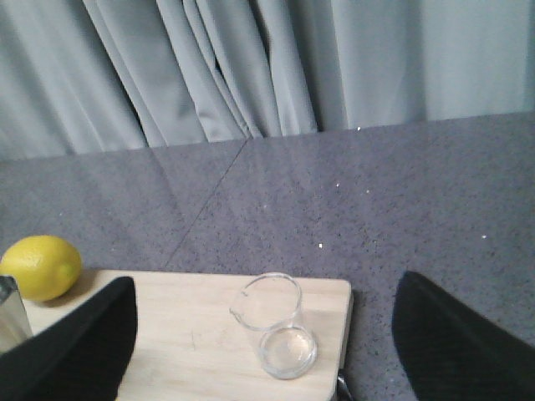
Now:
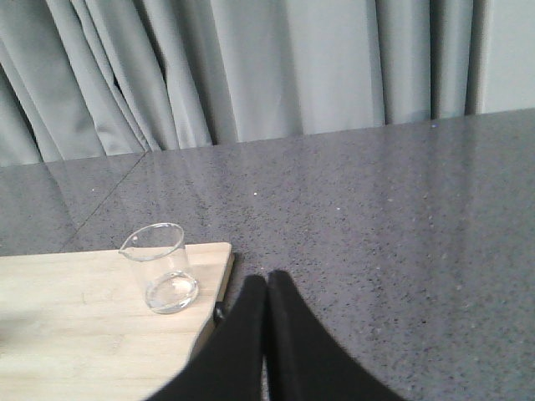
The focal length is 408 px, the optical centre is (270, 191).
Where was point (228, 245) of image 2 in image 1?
[347, 284]
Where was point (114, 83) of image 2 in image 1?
[216, 66]
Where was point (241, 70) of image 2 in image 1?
[355, 47]
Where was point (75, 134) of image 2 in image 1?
[177, 120]
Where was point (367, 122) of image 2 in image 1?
[514, 105]
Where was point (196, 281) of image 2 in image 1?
[313, 337]
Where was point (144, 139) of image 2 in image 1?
[245, 124]
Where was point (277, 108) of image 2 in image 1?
[397, 88]
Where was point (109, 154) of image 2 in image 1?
[210, 140]
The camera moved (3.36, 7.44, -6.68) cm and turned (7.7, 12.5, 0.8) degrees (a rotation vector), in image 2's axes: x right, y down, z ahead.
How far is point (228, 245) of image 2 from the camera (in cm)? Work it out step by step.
Same point in image 1: (347, 284)
Lens distortion: small
Without the rotation = (347, 284) rotated by (-7.7, -12.5, -0.8) degrees = (260, 341)
Disparity in y = 341 − 245 = 96 px
Pixels from centre = 341 − 191 = 150 px
Depth = (focal length × move down − pixels from centre × move ahead) ÷ disparity = (408 × 7.44 − 150 × (-6.68)) ÷ 96 = (3035.52 − (-1002)) ÷ 96 = 4037.52 ÷ 96 = 42.1 cm
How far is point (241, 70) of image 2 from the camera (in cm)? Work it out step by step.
Same point in image 1: (355, 47)
Lens distortion: small
Without the rotation = (355, 47) rotated by (-7.7, -12.5, -0.8) degrees = (262, 108)
Disparity in y = 108 − 70 = 38 px
Pixels from centre = 108 − 191 = -83 px
Depth = (focal length × move down − pixels from centre × move ahead) ÷ disparity = (408 × 7.44 − (-83) × (-6.68)) ÷ 38 = (3035.52 − 554.44) ÷ 38 = 2481.08 ÷ 38 = 65.3 cm
